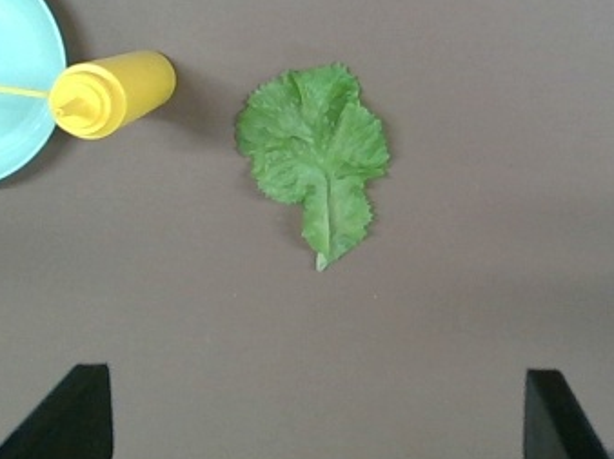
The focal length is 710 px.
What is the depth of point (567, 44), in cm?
57.5
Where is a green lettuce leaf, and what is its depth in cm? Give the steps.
Location: (313, 140)
Edge pixels: (275, 80), (366, 228)
Size in the image = √((366 - 275)² + (228 - 80)²) = 174 px
Real size ≈ 14.4 cm
Depth = focal length · real size / size in the image = 710 · 14.4 / 174 = 58.8 cm
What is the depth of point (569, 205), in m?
0.598
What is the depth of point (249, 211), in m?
0.596
